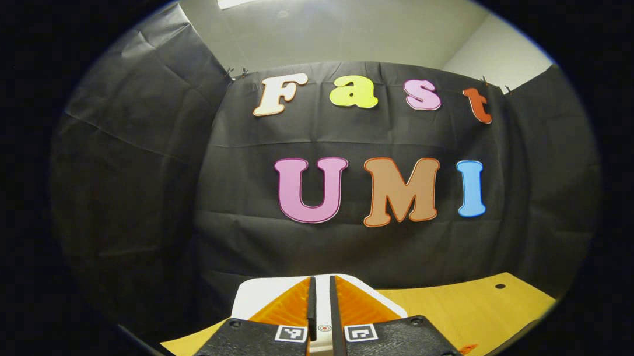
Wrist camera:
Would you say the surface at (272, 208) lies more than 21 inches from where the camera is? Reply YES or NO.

YES.

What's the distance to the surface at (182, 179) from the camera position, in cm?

Approximately 64.8 centimetres.

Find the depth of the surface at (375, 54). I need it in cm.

Approximately 88.9 centimetres.

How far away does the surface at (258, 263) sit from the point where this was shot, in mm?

Approximately 699 millimetres.

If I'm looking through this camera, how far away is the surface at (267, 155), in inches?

Approximately 30.0 inches.

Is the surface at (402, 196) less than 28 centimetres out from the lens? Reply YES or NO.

NO.

